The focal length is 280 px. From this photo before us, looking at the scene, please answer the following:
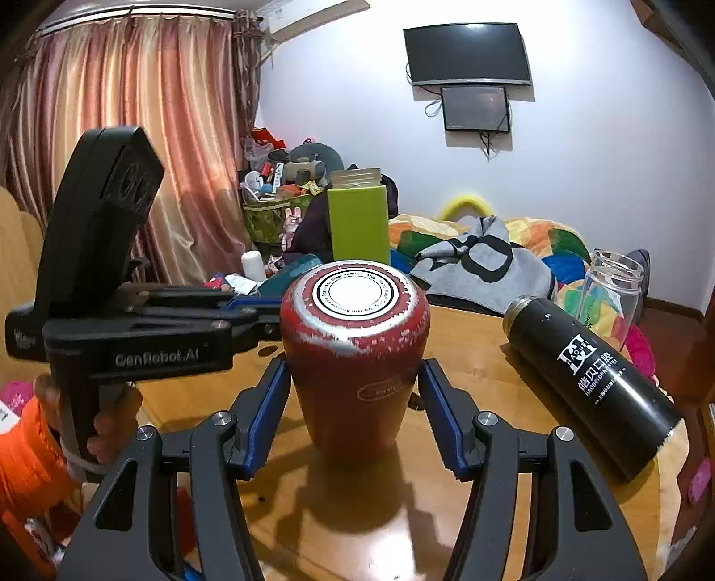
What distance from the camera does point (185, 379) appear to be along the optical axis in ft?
0.83

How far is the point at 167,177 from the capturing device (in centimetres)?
139.6

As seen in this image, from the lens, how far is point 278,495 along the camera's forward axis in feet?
0.47

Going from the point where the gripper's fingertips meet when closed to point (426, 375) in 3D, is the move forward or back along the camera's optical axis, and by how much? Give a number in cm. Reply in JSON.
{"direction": "back", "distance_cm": 2.5}

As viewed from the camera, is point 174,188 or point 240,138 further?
point 240,138

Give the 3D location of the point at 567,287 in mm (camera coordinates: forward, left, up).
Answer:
(488, -492, 23)

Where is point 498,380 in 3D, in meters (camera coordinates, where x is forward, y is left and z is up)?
(0.222, -0.136, -0.077)

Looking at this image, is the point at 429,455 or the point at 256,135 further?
the point at 256,135

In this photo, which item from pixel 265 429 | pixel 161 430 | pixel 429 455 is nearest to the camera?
pixel 265 429

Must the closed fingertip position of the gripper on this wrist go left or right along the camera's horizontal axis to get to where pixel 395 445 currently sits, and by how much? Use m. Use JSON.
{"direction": "right", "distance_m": 0.031}

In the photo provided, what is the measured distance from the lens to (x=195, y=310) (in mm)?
108

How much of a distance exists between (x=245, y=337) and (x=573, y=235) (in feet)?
3.23

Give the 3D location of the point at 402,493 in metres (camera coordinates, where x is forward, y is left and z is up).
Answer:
(0.140, -0.033, -0.124)

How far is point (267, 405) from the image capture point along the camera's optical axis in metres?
0.09

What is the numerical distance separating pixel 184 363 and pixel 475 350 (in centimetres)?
26.7

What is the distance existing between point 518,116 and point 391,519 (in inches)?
71.96

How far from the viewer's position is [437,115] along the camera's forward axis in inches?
54.84

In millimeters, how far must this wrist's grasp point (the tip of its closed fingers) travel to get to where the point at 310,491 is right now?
96

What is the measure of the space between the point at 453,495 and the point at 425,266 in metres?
0.50

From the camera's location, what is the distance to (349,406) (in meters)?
0.10

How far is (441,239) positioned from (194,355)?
86.4 cm

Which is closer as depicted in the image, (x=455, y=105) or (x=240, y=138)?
(x=455, y=105)

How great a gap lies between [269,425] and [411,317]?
6.4 cm

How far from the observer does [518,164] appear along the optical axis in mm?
1287

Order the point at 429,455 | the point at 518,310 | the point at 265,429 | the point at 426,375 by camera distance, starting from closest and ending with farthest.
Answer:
the point at 265,429
the point at 426,375
the point at 429,455
the point at 518,310

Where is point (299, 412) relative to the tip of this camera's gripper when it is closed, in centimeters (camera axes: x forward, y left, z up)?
(8.4, 4.4, -5.9)

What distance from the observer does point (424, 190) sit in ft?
5.55
